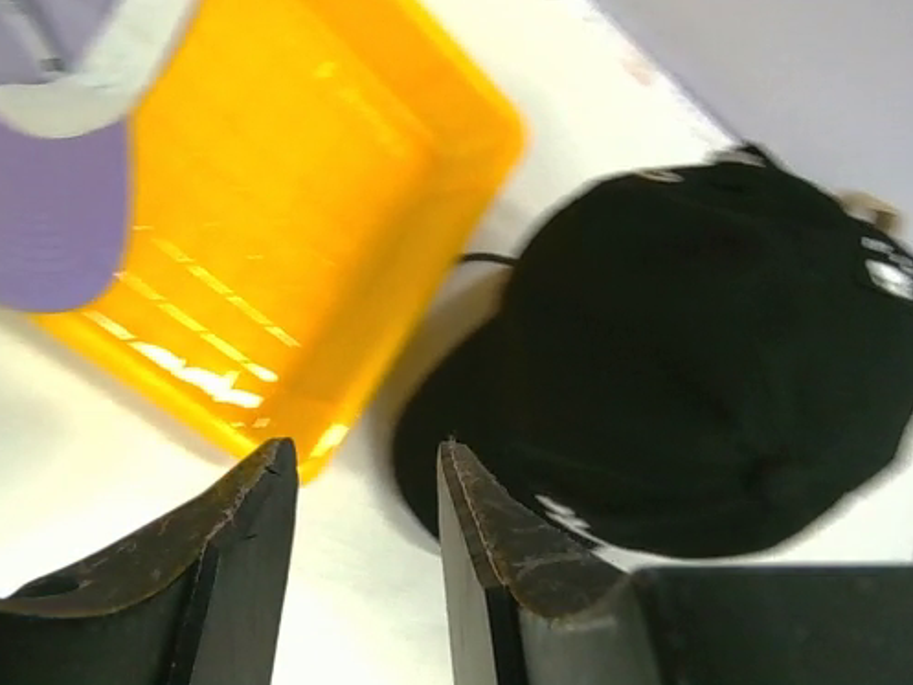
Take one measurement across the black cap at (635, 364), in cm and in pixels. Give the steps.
Physical size ~ 16.4 cm
Edges: (510, 269), (828, 513)
Size in pixels = sqrt((828 - 510)**2 + (513 - 269)**2) = 401 px
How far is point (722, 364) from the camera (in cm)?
26.0
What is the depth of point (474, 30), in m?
0.469
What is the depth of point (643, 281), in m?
0.278
